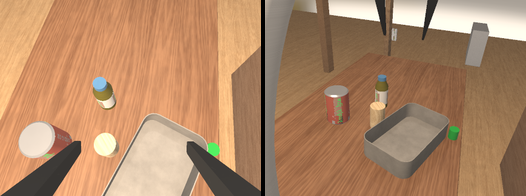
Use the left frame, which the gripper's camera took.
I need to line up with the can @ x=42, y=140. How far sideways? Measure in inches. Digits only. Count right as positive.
-7.1

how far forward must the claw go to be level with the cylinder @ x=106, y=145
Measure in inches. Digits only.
8.4

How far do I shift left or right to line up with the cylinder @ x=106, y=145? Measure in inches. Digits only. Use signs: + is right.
-2.3

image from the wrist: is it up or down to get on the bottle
up

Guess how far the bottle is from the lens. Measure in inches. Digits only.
15.4

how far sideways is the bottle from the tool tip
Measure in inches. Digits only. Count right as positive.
-2.6

